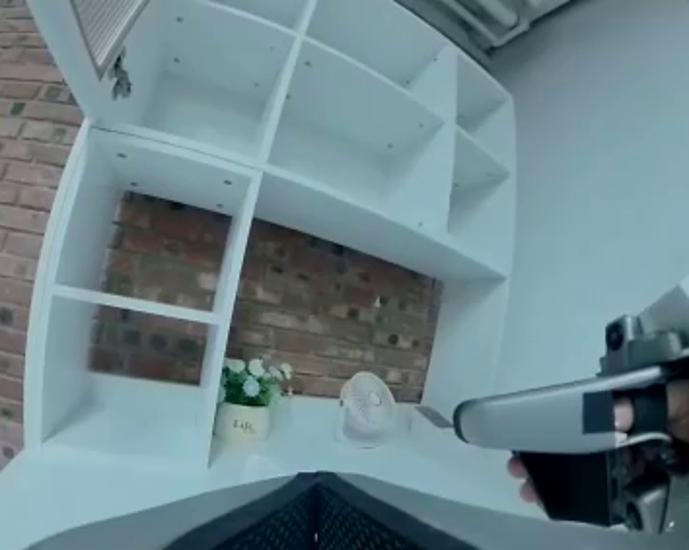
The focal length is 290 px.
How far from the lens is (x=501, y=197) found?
0.857m

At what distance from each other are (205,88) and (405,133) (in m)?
0.530

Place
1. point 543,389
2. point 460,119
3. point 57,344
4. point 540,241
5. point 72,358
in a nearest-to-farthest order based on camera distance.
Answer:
point 543,389, point 57,344, point 72,358, point 540,241, point 460,119

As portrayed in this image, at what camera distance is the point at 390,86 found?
2.082 feet

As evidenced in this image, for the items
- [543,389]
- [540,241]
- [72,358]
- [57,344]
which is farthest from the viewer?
[540,241]

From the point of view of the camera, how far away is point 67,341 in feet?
1.187

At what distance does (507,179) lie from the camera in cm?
85.7

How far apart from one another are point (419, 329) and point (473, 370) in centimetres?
26.3

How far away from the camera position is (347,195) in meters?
0.548

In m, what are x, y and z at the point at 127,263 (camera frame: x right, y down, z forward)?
(-0.510, -0.045, 0.599)

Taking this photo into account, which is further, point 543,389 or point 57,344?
point 57,344

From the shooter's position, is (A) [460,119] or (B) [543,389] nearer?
(B) [543,389]

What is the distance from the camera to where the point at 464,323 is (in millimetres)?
866

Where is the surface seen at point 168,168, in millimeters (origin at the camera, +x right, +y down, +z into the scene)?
(-295, -194, 452)

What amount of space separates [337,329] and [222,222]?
1.434 feet

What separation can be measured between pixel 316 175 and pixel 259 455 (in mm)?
696

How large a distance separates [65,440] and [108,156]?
47.6 cm

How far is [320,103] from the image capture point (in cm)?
72.2

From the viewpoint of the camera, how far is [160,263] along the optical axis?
2.091ft

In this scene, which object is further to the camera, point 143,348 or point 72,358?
point 143,348

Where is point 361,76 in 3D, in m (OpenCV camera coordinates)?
(0.042, -0.447, 0.619)

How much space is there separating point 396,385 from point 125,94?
1.044 meters

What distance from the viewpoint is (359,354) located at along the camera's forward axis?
2.901ft
